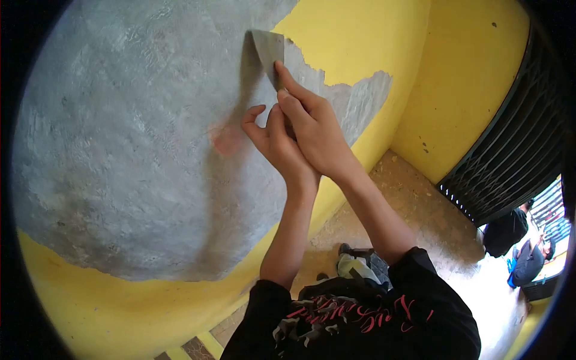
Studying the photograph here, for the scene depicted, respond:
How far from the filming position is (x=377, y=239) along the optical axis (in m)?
0.26

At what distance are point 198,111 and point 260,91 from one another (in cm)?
10.9

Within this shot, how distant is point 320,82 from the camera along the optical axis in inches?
13.52

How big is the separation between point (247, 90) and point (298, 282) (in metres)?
1.48

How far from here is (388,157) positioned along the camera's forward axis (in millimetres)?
1760

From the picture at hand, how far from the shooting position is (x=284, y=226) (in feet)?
0.88

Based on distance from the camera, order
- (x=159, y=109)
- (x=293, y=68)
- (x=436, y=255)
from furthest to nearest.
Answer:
(x=436, y=255), (x=293, y=68), (x=159, y=109)

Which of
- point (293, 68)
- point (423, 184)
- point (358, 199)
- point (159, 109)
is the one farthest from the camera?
point (423, 184)

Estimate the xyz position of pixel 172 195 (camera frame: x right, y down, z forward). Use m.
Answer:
(-0.188, 0.028, 0.237)

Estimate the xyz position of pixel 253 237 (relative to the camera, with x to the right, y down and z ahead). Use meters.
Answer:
(-0.133, 0.196, 0.568)

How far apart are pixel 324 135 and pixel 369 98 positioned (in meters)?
0.53

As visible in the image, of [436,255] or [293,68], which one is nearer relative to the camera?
[293,68]

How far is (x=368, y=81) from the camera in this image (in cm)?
50.9

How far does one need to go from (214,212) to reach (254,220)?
0.577 feet

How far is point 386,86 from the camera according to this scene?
0.66 meters

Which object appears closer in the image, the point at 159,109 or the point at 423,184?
the point at 159,109

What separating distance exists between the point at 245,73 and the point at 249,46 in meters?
0.04

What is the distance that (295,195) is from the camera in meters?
0.23

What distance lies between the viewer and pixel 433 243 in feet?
4.17

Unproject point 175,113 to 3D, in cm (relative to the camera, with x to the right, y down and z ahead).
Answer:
(-13.9, -7.5, 17.4)

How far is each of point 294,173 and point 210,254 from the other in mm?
386

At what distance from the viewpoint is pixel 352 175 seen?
0.20 meters
